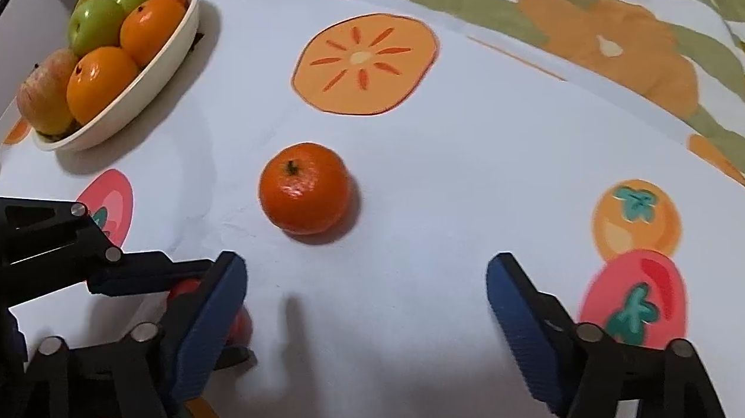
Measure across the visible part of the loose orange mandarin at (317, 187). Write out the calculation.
True size ≈ 3.9 cm
Endpoints: (264, 211), (350, 173)
Apparent size = √((350 − 264)² + (211 − 173)²) = 94 px
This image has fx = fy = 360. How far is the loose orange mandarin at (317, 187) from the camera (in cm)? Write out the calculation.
Depth = focal length × true size / apparent size = 360 × 3.9 / 94 = 14.9 cm
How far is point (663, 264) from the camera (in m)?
0.11
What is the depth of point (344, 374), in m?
0.12
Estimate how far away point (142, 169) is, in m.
0.20
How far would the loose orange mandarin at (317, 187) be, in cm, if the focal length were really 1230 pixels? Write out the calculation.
Depth = focal length × true size / apparent size = 1230 × 3.9 / 94 = 51.0 cm
